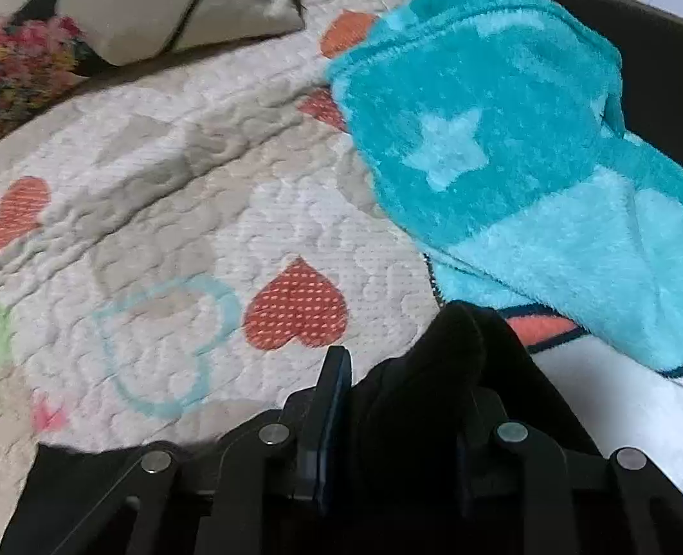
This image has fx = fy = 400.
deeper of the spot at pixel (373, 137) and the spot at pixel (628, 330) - The spot at pixel (373, 137)
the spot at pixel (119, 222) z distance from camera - 24.6 centimeters
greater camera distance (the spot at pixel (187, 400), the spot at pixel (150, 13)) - The spot at pixel (150, 13)
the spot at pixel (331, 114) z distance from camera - 29.3 centimeters
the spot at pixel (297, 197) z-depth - 27.1 centimeters
